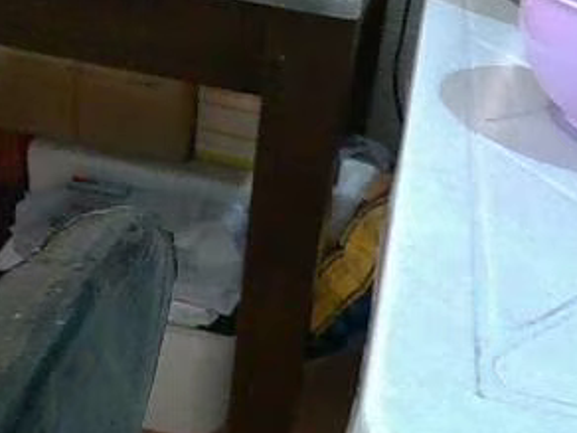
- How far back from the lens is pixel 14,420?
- Around 6.3 cm.
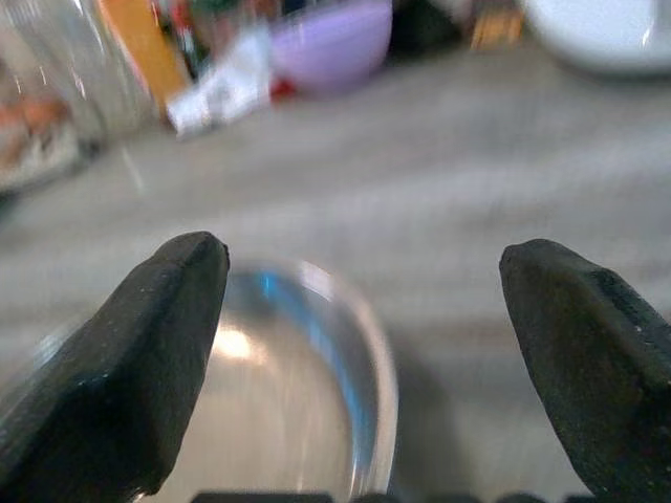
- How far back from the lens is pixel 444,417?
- Around 12.7 cm.
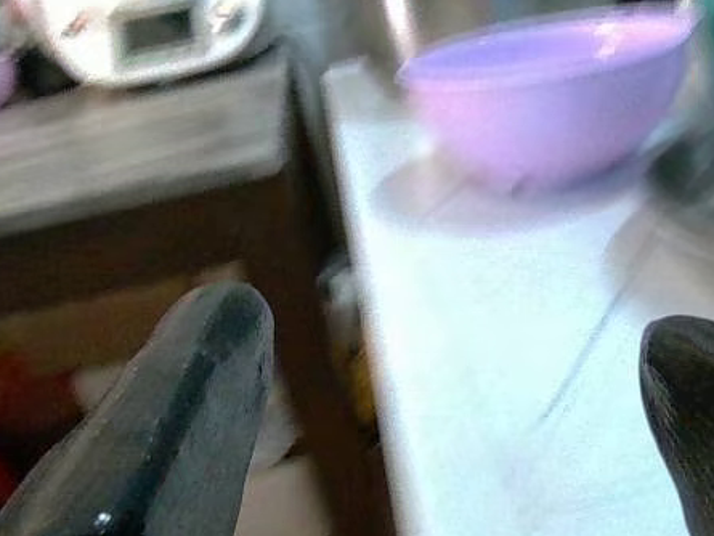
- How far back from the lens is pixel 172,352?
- Around 7.8 cm.
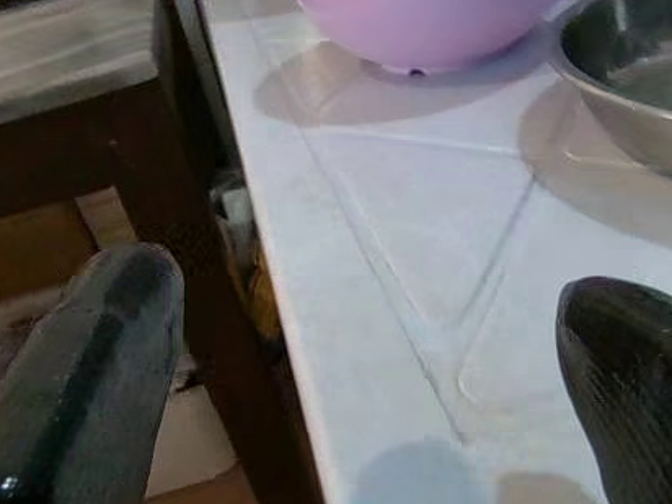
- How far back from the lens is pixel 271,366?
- Around 74.5 cm.
